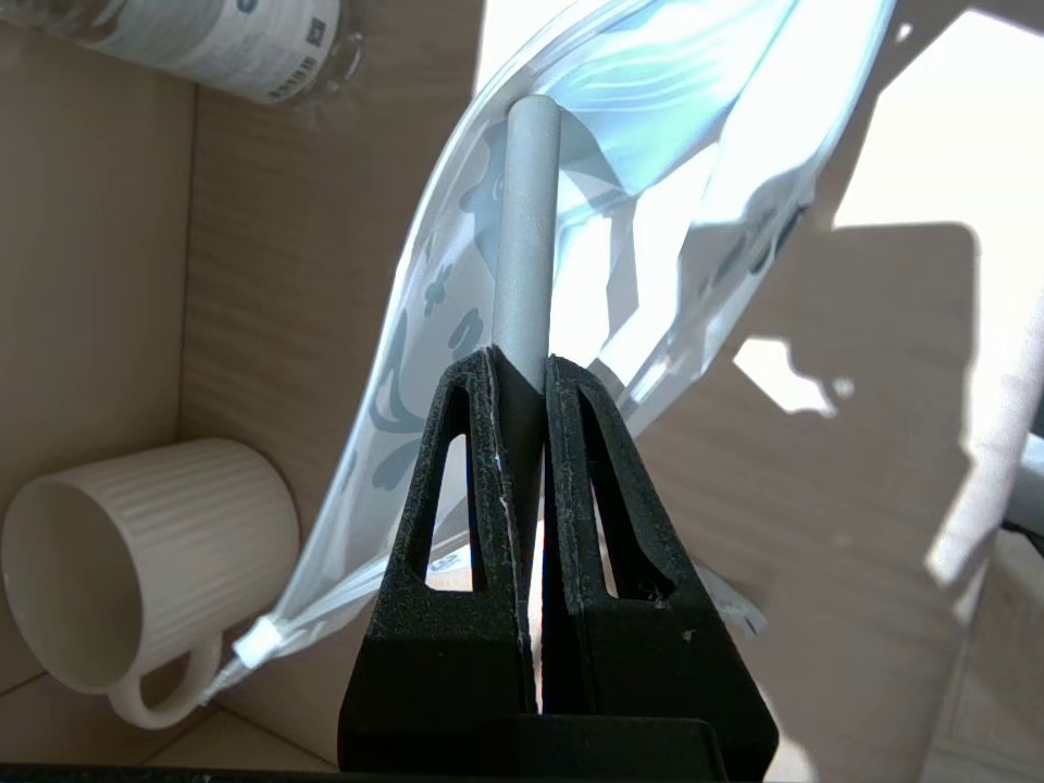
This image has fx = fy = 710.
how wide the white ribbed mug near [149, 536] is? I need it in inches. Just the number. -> 4.0
